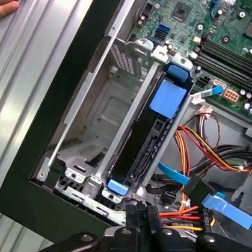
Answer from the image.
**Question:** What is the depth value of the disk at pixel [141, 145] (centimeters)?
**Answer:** 19.8cm.

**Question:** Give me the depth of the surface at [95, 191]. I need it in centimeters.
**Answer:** 20.4cm.

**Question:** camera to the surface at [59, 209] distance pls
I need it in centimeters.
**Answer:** 18.5cm.

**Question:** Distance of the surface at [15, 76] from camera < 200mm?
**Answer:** No.

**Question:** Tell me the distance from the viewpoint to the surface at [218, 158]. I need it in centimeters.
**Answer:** 26.5cm.

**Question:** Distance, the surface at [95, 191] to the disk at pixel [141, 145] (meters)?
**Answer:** 0.056m.

